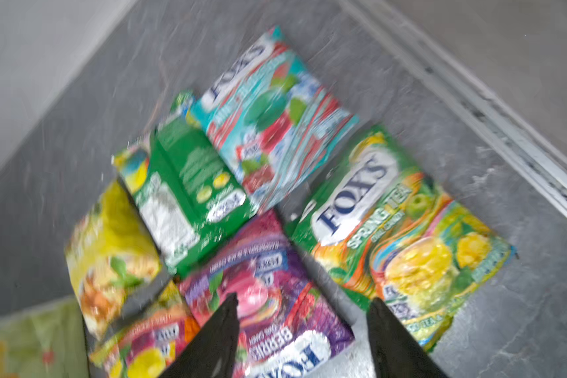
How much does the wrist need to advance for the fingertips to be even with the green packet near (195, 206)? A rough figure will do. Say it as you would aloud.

fourteen centimetres

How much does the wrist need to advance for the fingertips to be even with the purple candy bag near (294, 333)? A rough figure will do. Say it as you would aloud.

six centimetres

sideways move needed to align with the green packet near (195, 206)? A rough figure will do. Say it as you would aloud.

left by twelve centimetres

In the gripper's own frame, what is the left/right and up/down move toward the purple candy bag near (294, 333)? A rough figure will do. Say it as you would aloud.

left by one centimetre and down by twelve centimetres

